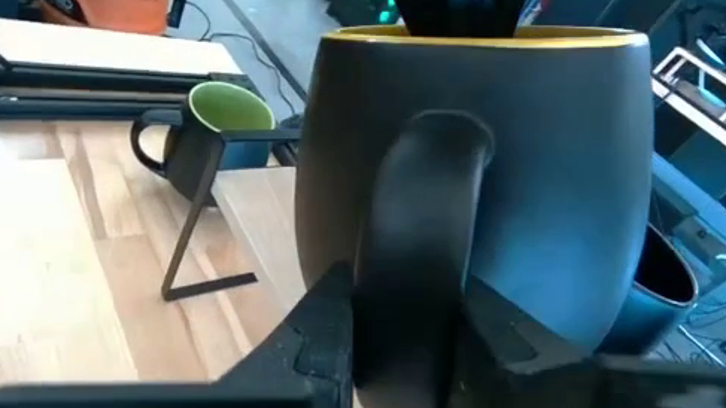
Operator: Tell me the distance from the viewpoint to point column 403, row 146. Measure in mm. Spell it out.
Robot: ninety-one millimetres
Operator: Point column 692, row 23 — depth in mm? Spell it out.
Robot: two thousand eight hundred ninety millimetres
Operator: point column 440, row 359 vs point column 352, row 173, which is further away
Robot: point column 352, row 173
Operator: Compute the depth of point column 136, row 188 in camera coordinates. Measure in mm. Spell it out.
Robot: four hundred seventy-five millimetres
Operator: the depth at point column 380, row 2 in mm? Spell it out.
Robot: three thousand five hundred thirty-five millimetres
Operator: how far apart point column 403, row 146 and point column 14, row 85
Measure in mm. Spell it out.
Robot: five hundred fifty millimetres
